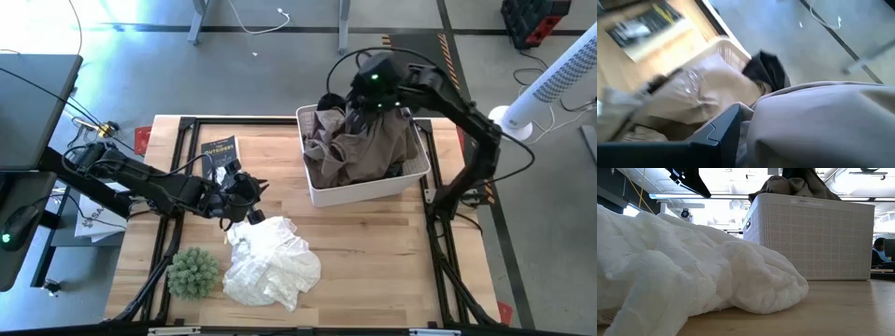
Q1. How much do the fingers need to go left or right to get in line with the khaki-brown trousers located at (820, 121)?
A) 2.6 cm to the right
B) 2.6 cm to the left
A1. A) 2.6 cm to the right

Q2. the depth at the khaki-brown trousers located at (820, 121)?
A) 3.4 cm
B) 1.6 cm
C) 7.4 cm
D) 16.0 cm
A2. C) 7.4 cm

